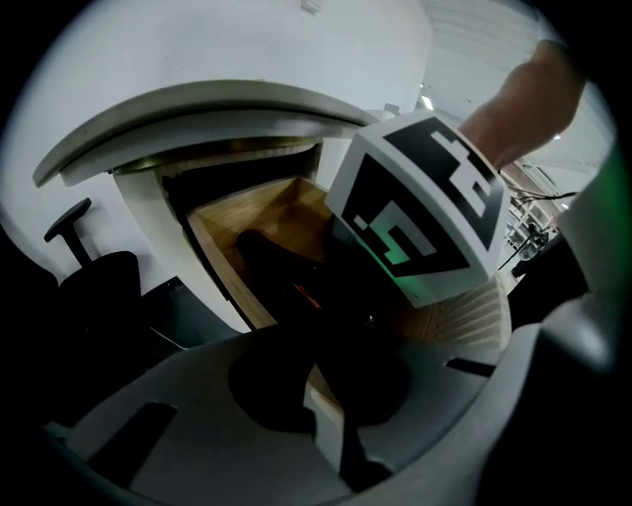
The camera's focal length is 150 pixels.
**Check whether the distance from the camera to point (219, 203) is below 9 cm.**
No

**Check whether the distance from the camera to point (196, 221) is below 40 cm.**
Yes

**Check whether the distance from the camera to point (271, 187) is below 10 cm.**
No

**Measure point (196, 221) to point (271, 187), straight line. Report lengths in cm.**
~13.3 cm

